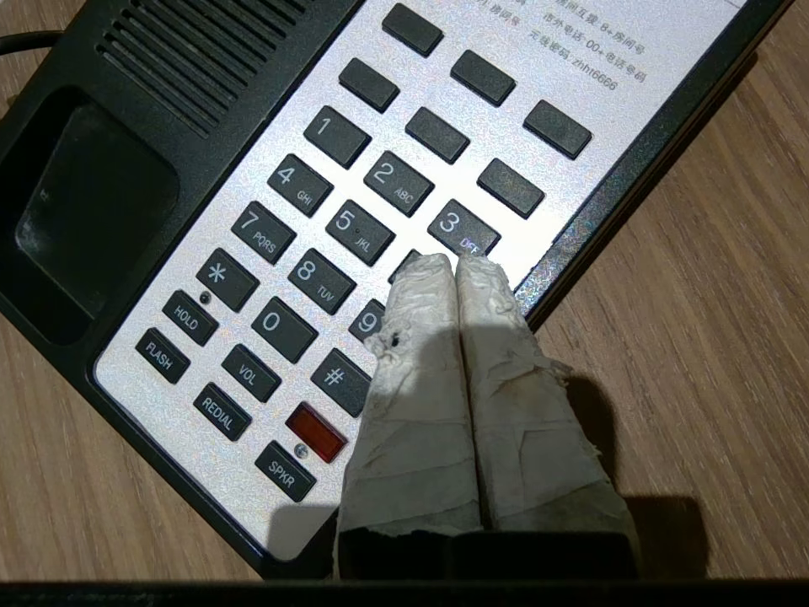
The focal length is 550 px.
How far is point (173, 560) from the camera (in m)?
0.167
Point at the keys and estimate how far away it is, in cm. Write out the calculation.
Pixel: (361, 231)
Edges: (336, 213), (383, 251)
Size in pixels = sqrt((383 - 336)^2 + (251 - 213)^2) = 60 px
Real size: about 1.5 cm
Distance = focal length * real size / size in pixels = 550 * 1.5 / 60 = 13.8 cm
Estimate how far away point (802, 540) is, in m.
0.150
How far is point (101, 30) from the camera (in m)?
0.150
